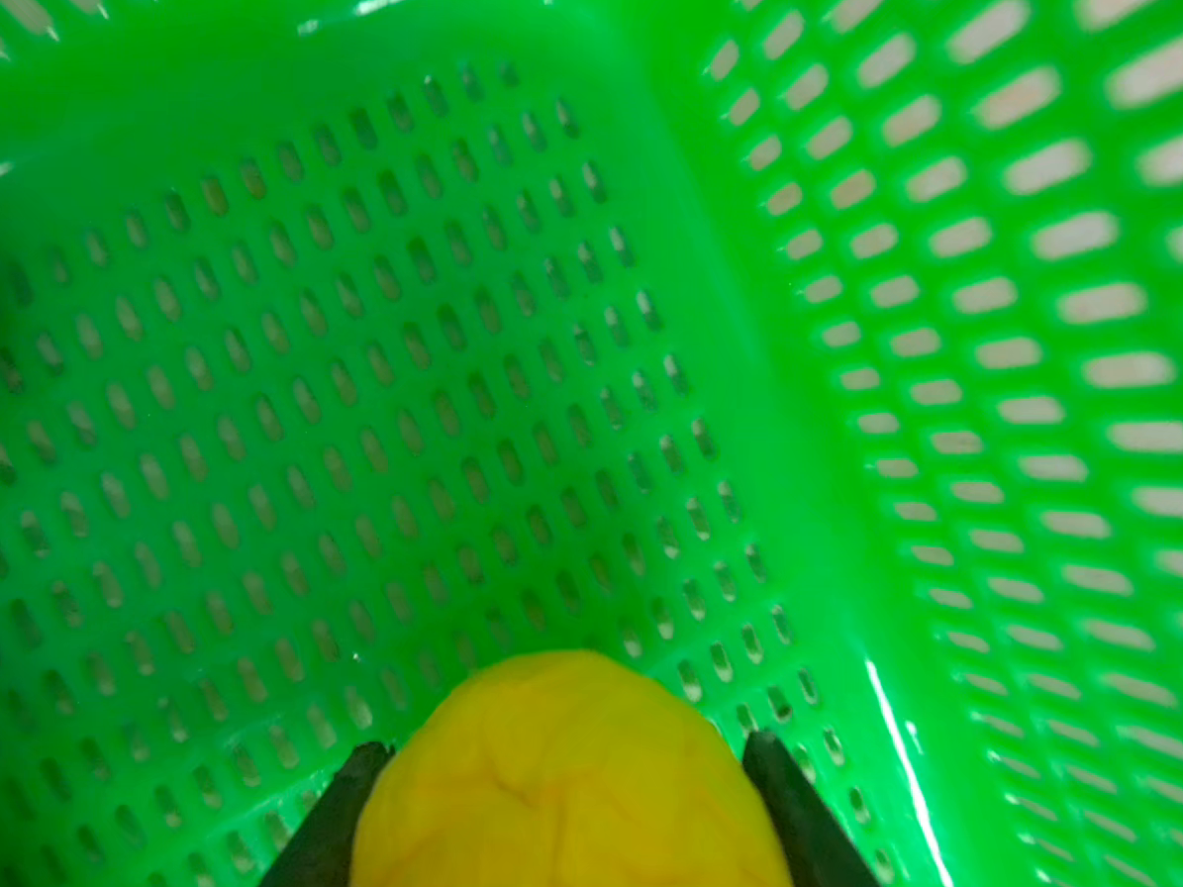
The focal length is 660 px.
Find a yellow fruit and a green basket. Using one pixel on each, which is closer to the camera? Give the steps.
Yellow fruit: at (569, 884), depth ≈ 6.1 cm
Green basket: at (800, 269), depth ≈ 10.6 cm
Comparison: 6.1 < 10.6
Answer: yellow fruit
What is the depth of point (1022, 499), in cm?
8.8
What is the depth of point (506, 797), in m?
0.067
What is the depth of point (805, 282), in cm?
10.6
